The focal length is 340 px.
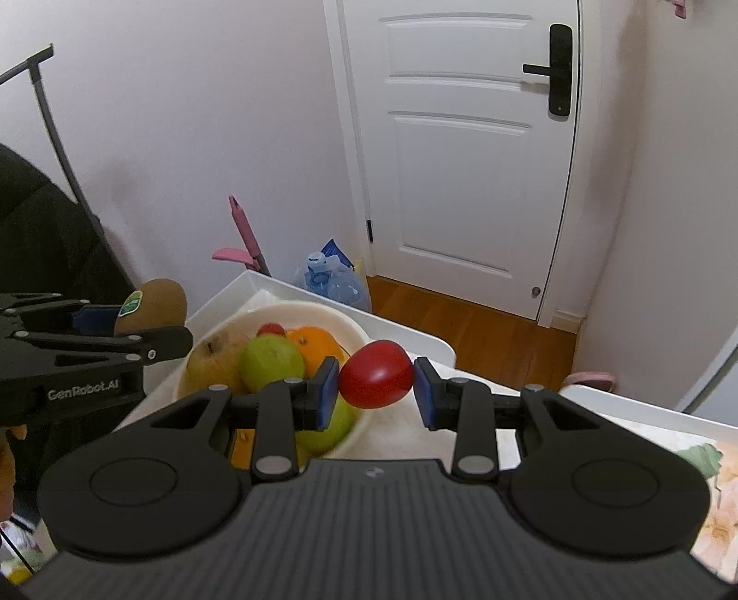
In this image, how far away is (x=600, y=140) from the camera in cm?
77.1

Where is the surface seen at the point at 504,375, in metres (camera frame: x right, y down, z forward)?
(0.478, 0.332, 1.155)

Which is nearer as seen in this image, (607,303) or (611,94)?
(611,94)

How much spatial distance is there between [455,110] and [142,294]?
41.41 inches

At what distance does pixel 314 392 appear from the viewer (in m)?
0.099

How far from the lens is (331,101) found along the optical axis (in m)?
1.110

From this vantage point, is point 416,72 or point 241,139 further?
point 416,72

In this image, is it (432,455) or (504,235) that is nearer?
(432,455)

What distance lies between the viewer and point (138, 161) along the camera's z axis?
606 millimetres

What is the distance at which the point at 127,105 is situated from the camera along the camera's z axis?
0.528 meters

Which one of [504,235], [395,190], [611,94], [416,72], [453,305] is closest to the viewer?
[611,94]

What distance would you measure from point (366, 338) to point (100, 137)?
2.275 ft

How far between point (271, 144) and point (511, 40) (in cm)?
77.8

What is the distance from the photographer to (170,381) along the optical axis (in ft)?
1.050

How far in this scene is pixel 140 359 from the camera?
4.27 inches

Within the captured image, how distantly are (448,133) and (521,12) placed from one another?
481 mm

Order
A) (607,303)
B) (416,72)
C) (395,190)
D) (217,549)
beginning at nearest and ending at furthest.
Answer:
(217,549) < (607,303) < (416,72) < (395,190)

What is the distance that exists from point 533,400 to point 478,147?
3.544 ft

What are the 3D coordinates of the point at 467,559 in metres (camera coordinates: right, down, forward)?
(0.013, 0.038, 0.035)

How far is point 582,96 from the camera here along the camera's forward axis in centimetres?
71.9

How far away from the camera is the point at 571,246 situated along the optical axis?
1029 mm

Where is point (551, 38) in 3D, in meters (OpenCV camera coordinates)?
(0.482, -0.664, 0.656)

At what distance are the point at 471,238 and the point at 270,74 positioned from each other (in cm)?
89.5
